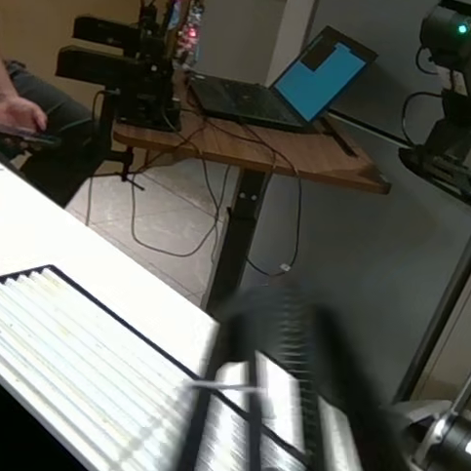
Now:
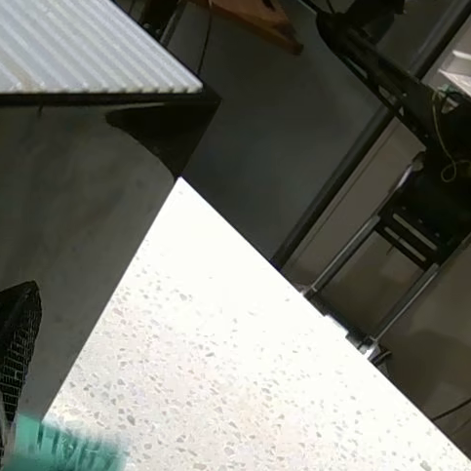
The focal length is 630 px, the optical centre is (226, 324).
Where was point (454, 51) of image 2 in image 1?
out of view
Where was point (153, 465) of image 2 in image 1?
out of view
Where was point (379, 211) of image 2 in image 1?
out of view
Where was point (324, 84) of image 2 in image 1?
[420, 204]
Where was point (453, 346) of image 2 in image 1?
out of view
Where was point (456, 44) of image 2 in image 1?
out of view
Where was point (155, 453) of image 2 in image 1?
out of view
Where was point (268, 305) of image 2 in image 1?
out of view
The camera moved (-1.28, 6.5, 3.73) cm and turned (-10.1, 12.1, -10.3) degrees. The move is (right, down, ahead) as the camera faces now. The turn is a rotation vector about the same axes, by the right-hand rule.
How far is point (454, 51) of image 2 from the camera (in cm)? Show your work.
Same point in image 1: out of view, so can't triangulate
Estimated depth ≈ 133.0 cm
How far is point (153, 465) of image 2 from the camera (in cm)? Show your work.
Same point in image 1: out of view, so can't triangulate
Estimated depth ≈ 25.2 cm
